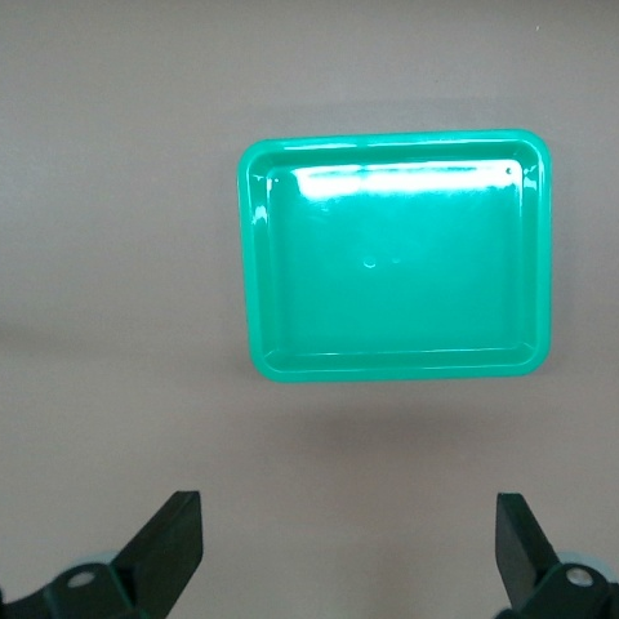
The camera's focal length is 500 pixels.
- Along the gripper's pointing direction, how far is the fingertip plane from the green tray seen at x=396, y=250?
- ~41.2 cm
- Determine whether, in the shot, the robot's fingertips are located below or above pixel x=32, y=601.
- above
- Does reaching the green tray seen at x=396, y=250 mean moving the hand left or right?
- right
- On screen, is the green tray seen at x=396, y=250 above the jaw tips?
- yes
